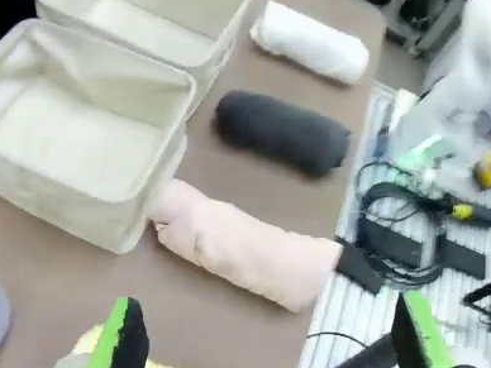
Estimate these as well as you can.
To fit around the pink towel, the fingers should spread 3.3 inches.
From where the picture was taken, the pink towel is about 21.8 inches away.
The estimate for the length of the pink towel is 9.2 inches.
